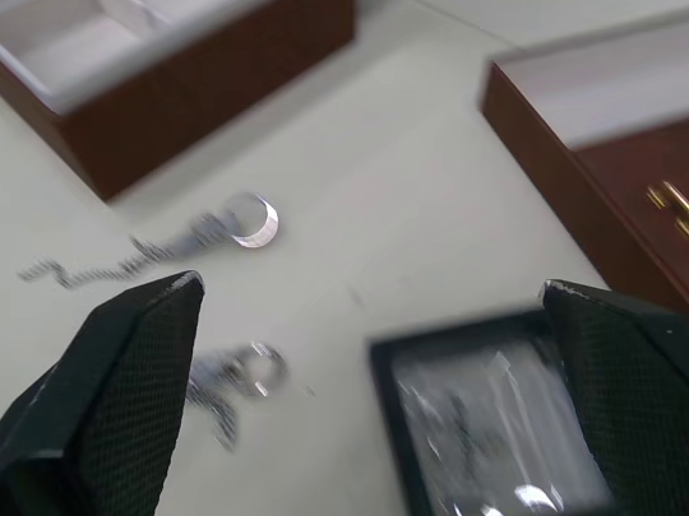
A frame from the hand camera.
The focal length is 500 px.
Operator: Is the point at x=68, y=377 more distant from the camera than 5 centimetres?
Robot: Yes.
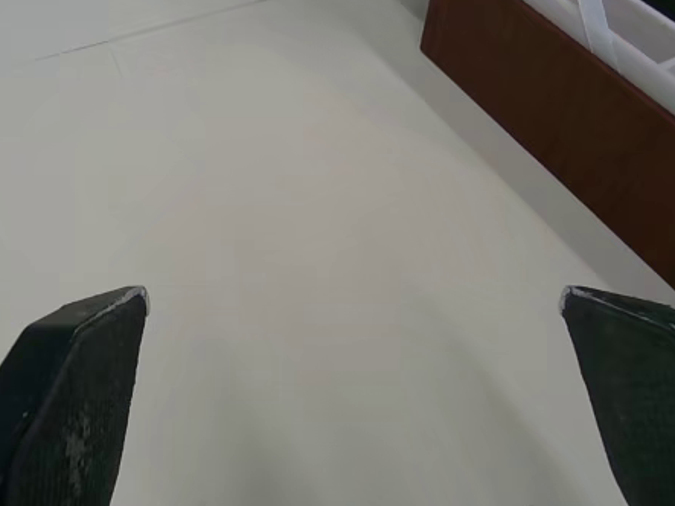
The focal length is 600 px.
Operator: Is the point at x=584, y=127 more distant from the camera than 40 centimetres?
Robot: No.
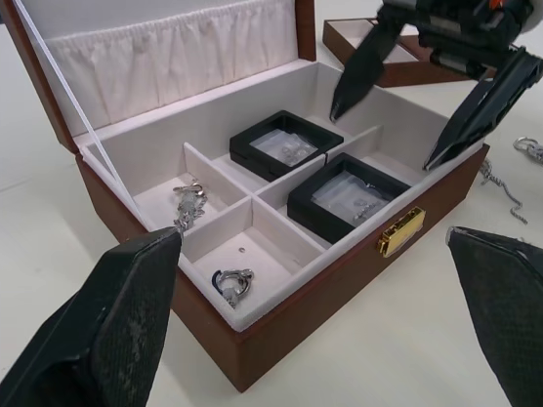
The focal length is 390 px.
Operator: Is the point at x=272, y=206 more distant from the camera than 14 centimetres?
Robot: Yes.
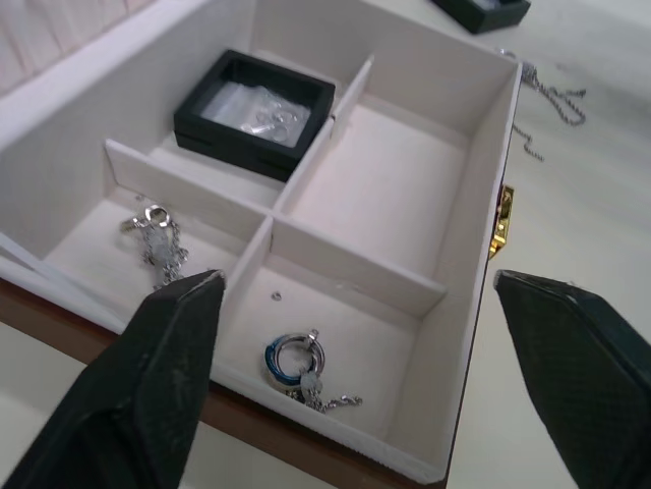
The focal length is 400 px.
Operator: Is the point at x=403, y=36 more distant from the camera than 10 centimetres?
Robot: Yes.
